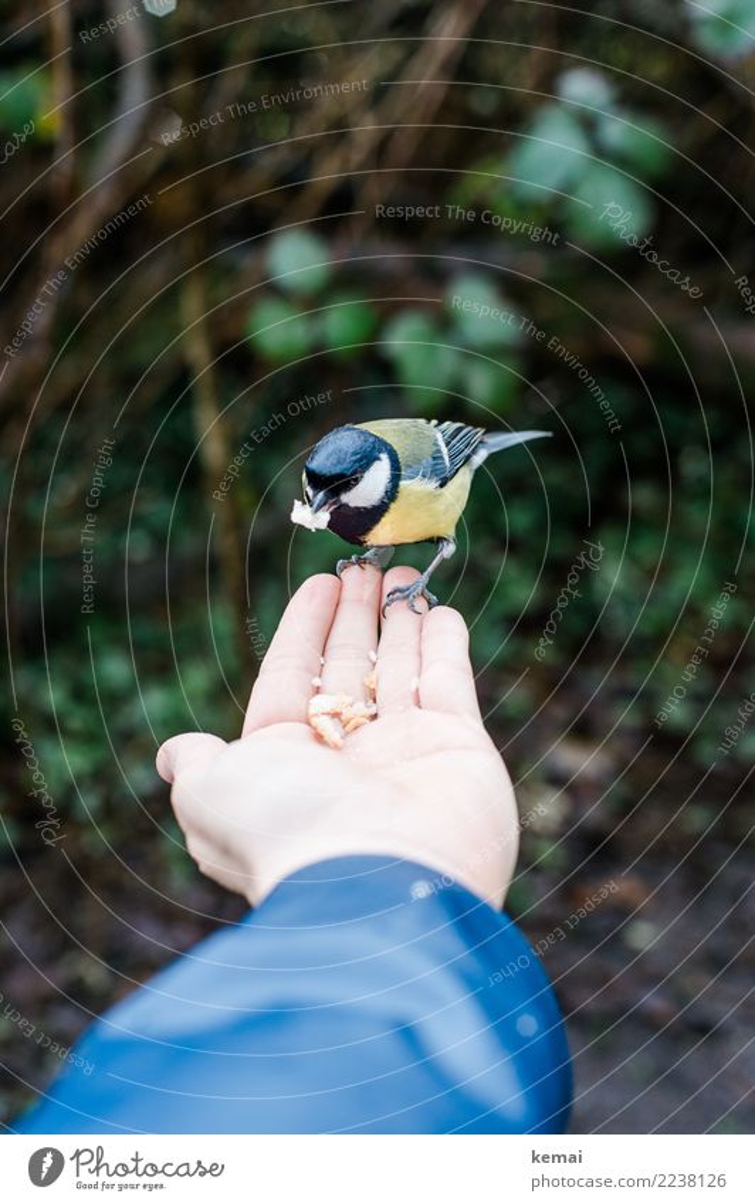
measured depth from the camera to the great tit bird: 69.3 cm
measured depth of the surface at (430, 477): 71.9 cm
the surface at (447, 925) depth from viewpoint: 60.7 cm
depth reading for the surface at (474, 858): 64.6 cm
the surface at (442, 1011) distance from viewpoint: 58.9 cm
